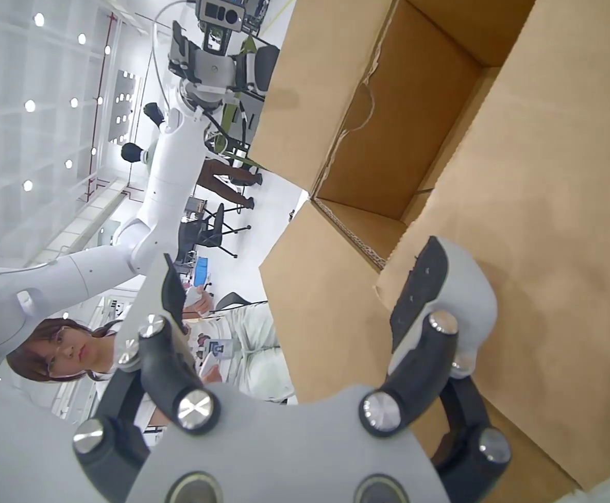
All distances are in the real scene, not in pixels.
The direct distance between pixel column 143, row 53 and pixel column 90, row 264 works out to 289.0 inches.
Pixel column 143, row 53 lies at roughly 198.0 inches from the camera.
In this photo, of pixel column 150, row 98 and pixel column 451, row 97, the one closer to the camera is pixel column 451, row 97.
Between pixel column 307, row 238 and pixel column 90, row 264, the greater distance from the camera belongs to pixel column 90, row 264.
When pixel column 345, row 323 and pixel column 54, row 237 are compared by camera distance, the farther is pixel column 54, row 237.
